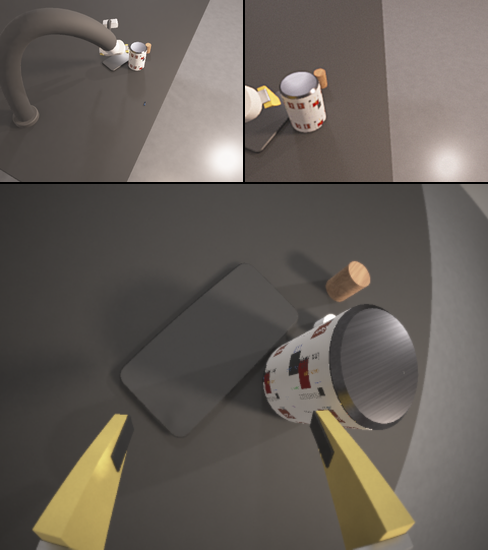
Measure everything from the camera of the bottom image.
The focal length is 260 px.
### Does the cylinder at pixel (348, 282) lie on the left-hand or right-hand side of the gripper?
right

### Please report the distance between the fingertips and the can at pixel (345, 371).
about 6.7 cm

### What distance along the pointing axis separates the jaws from the cylinder at pixel (348, 282)?
about 13.7 cm

